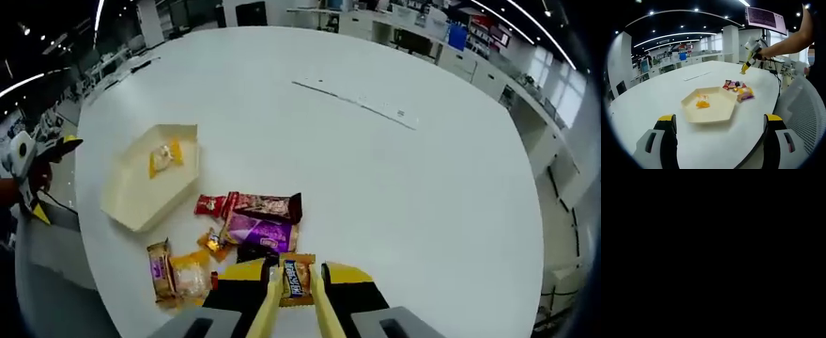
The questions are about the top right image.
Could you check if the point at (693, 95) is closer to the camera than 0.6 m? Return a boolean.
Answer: True
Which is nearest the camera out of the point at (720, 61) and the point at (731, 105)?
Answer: point at (731, 105)
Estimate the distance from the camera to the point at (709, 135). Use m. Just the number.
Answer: 0.173
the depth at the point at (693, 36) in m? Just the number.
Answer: 5.248
